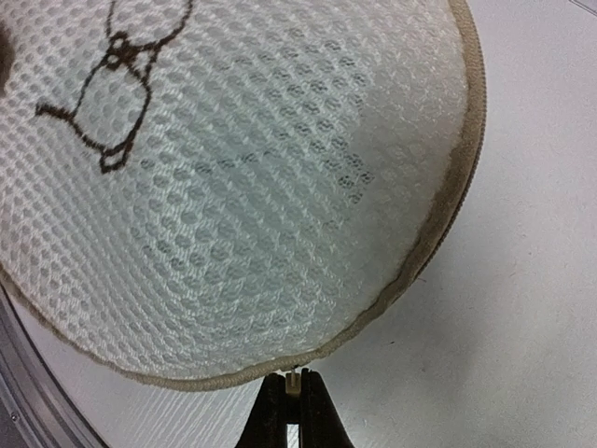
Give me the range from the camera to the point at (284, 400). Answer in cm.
7.7 cm
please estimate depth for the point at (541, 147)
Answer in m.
0.199 m
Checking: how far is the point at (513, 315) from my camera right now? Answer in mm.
171 mm
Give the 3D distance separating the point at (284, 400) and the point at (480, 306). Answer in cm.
16.1 cm
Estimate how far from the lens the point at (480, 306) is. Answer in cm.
17.9 cm
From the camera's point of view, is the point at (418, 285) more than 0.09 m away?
Yes
